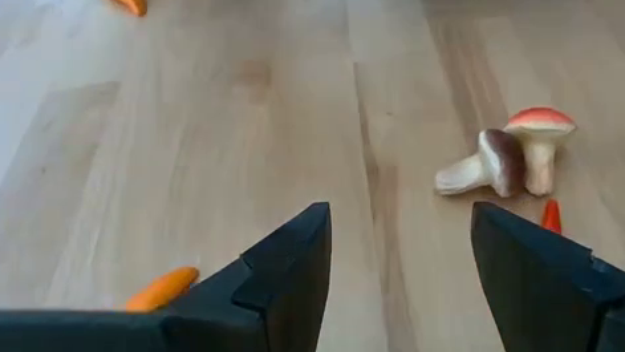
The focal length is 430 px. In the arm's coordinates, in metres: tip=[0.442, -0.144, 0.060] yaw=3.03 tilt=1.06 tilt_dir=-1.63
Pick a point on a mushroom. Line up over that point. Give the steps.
Mushroom: pixel (515, 153)
Spot straight below the gripper: (407, 316)
Gap right in the image ~ 0.046 m
Gap up in the image ~ 0.052 m
Image right, in the arm's axes = (cos(yaw), sin(yaw)) = (cos(3.03), sin(3.03)) = (-0.994, 0.111)
Image up, in the arm's axes = (-sin(yaw), cos(yaw)) = (-0.111, -0.994)
Move = gap right * image right + gap up * image up = 0.046 * (-0.994, 0.111) + 0.052 * (-0.111, -0.994) = (-0.051, -0.047) m
Goal = tip + move = (0.442, -0.144) + (-0.051, -0.047) = (0.391, -0.191) m
Distance to move = sqrt((-0.051)**2 + (-0.047)**2) = 0.069 m
Lined up already (within 0.02 m)? 0.069 >= 0.02, so no
